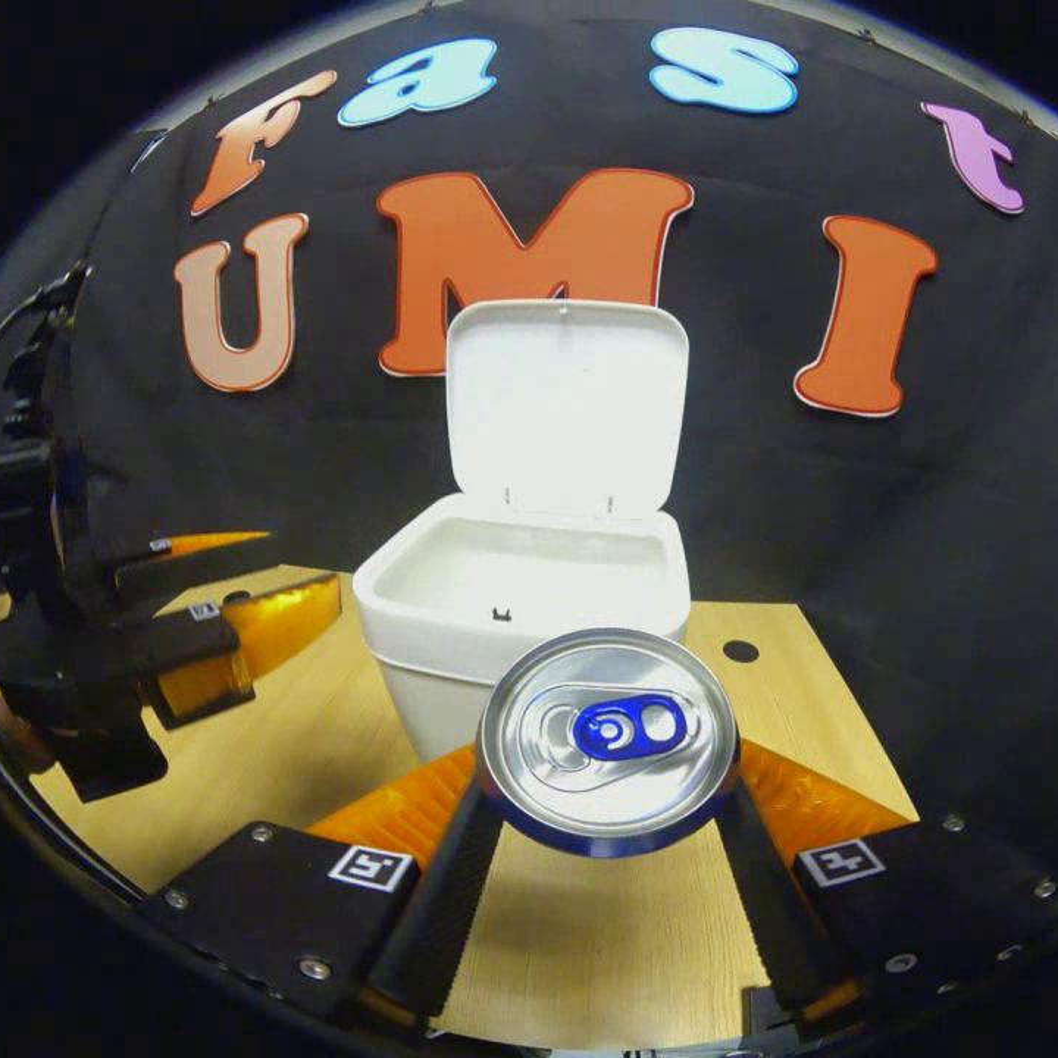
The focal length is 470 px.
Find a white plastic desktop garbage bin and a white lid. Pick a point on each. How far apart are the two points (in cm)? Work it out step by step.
White plastic desktop garbage bin: pixel (540, 556), depth ~ 39.4 cm
White lid: pixel (566, 369), depth ~ 32.0 cm
Difference across the image ~ 15.7 cm
Depth difference = 39.4 - 32.0 = 7.4 cm
Straight-line distance = sqrt(difference across the image**2 + depth difference**2) = sqrt(15.7**2 + 7.4**2) = 17.4 cm
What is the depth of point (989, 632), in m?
0.51
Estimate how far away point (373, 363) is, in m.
0.48
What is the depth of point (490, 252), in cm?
39.2
